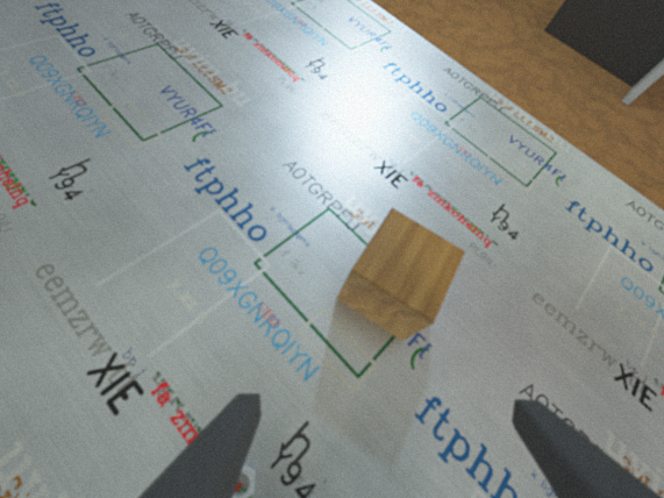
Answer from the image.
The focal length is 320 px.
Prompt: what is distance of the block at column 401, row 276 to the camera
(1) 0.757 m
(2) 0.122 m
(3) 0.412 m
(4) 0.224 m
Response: (2) 0.122 m

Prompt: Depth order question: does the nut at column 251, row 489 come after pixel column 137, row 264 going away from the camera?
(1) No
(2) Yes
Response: (1) No

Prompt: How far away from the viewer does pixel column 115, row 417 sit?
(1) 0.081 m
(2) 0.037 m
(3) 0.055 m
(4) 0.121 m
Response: (4) 0.121 m

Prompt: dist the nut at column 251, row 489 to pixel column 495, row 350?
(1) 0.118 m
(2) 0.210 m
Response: (1) 0.118 m

